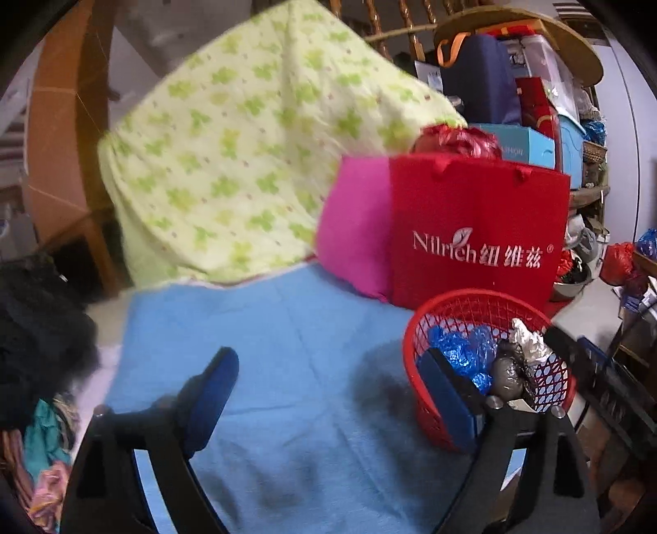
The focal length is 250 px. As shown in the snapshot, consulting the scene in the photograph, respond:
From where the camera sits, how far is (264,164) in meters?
0.99

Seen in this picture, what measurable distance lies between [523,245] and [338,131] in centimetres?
69.4

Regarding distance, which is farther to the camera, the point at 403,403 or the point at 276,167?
the point at 276,167

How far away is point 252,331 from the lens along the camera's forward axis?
579 mm

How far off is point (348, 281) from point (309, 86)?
0.75 m

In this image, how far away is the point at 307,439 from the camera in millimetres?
315

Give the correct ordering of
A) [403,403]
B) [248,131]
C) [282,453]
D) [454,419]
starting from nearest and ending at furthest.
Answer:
[454,419]
[282,453]
[403,403]
[248,131]

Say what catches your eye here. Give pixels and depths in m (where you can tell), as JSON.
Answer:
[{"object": "blue bag", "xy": [464, 353], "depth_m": 0.233}, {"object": "light blue cloth", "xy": [288, 337], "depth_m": 0.537}, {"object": "pink bag", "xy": [353, 230], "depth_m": 0.609}, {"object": "red paper bag", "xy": [476, 214], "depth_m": 0.344}, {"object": "red basket", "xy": [435, 423]}]

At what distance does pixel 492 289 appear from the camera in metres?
0.40

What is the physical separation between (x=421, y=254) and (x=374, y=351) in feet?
0.67

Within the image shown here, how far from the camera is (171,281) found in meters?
0.73

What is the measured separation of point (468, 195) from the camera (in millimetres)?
336

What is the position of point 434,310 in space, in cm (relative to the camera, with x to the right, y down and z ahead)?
(14.9, 4.0, 33.0)

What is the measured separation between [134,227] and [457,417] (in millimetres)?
1262

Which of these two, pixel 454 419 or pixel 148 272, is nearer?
pixel 454 419

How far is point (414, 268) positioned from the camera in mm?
492

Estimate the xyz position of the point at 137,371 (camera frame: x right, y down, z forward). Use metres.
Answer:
(-0.481, 0.229, 0.475)

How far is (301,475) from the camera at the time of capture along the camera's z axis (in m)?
0.26
